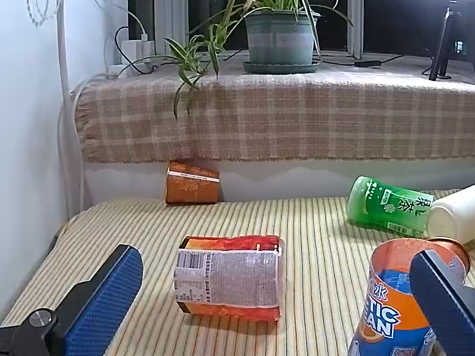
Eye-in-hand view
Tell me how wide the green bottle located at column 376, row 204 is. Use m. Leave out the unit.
0.061

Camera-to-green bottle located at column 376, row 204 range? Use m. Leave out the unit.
0.426

